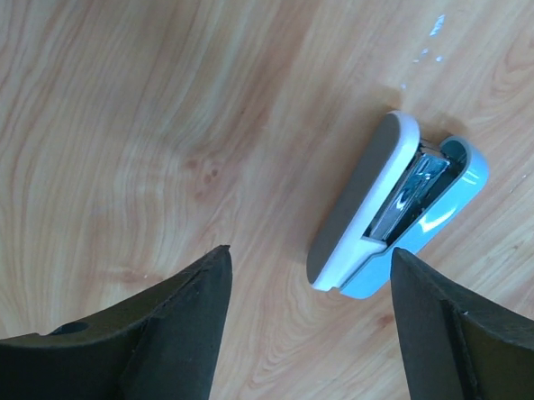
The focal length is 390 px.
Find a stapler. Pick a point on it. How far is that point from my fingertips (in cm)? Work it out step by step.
Where the fingertips would meet: at (310, 255), depth ≈ 14.9 cm
Stapler: at (417, 179), depth ≈ 17.6 cm
Ahead = object depth - fingertip depth = 17.6 - 14.9 = 2.7 cm
Right of the fingertips ≈ 4.8 cm
Down from the fingertips ≈ -3.1 cm
Distance = sqrt(ahead^2 + right^2 + down^2) = sqrt(2.7^2 + 4.8^2 + (-3.1)^2) = 6.3 cm
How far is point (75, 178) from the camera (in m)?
0.188
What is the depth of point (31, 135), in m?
0.173
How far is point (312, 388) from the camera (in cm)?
33.7
